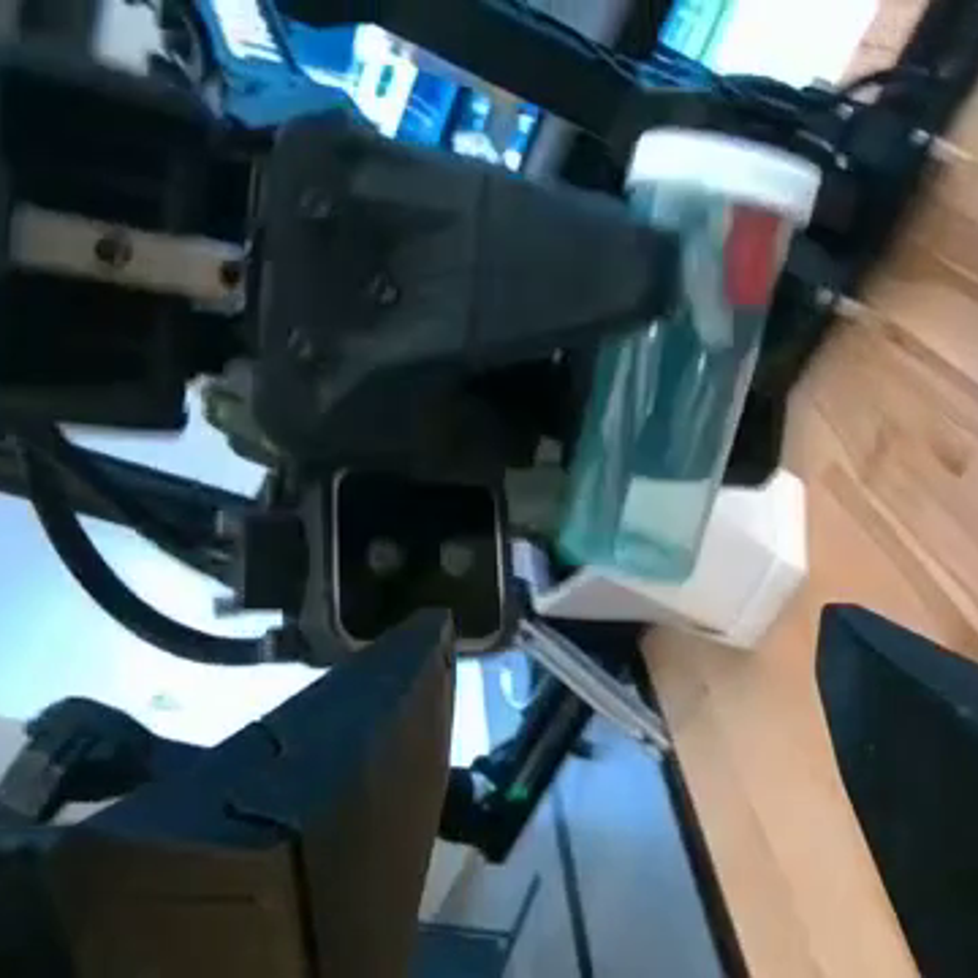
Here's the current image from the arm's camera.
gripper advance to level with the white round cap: 73 millimetres
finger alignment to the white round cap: 23 millimetres right, 53 millimetres up
